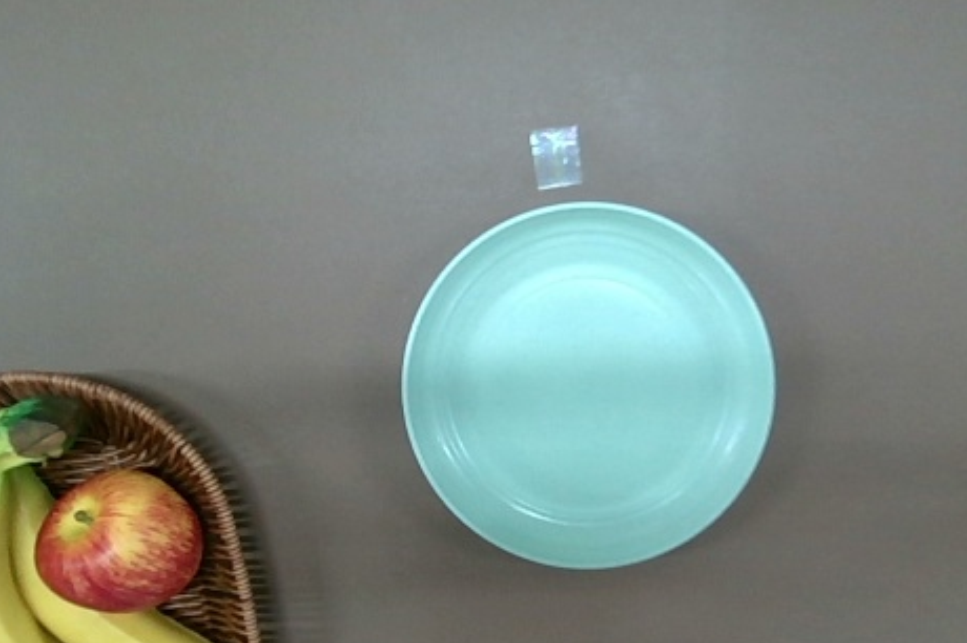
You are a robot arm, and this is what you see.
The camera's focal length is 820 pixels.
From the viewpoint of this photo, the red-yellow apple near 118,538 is 40.2 centimetres away.
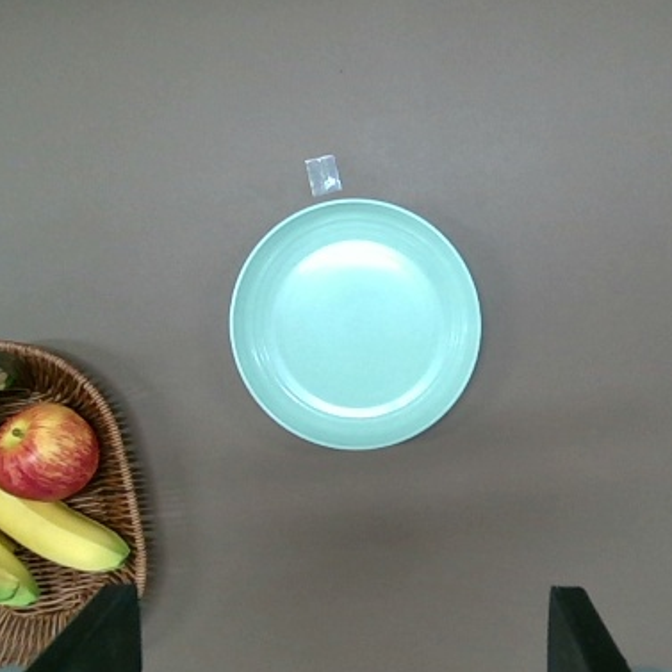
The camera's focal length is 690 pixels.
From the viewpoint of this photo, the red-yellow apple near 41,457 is 50.6 centimetres away.
